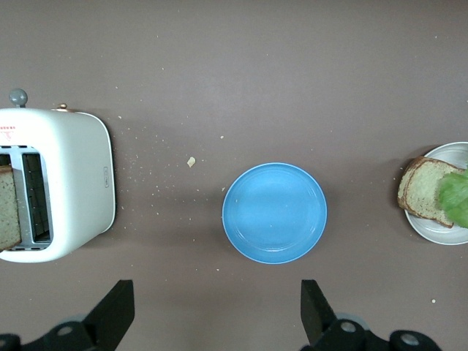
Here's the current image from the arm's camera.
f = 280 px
teleop check: sideways distance from claw to the toaster at (x=74, y=183)? [centimetres]
22.6cm to the left.

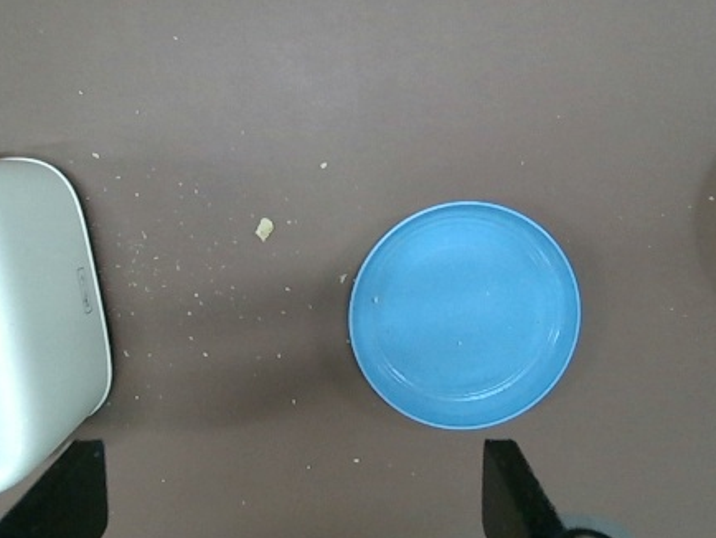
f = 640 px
teleop check: sideways distance from claw to the blue plate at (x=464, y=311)? [centimetres]
12.2cm to the right.

